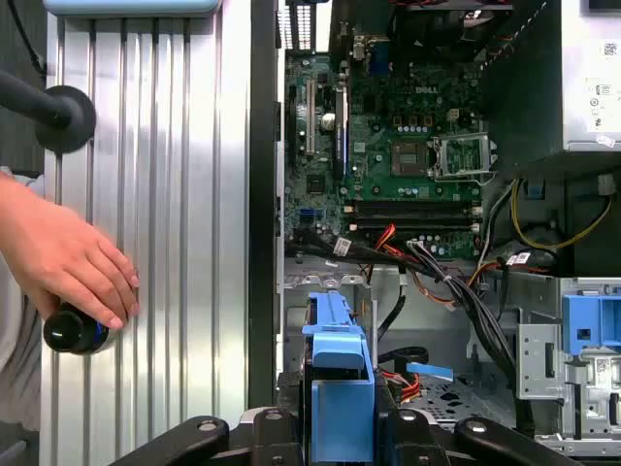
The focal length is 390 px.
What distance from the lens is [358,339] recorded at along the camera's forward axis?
0.464 ft

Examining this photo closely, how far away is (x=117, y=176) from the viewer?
1.557 feet

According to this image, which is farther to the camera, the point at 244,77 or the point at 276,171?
the point at 244,77

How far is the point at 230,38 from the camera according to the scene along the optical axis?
0.48 metres

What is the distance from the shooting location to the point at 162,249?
0.47 m

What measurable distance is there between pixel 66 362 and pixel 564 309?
538mm

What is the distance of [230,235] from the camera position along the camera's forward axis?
1.549ft

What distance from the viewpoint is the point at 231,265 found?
471 millimetres

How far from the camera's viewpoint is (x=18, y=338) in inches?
24.36

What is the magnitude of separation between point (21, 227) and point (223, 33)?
32.5 centimetres

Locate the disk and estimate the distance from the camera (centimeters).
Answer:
(335, 388), 12.8 centimeters

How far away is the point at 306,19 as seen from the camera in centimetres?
38.9

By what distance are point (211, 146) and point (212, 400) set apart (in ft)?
1.02

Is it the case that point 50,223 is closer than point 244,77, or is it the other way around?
point 50,223

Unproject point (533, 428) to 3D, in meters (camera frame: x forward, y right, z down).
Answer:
(0.309, 0.182, 0.155)

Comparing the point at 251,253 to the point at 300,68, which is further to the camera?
the point at 300,68

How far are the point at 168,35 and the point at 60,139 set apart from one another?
0.610 feet

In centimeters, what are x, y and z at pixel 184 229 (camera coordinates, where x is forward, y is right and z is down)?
(47.3, -15.2, -0.9)
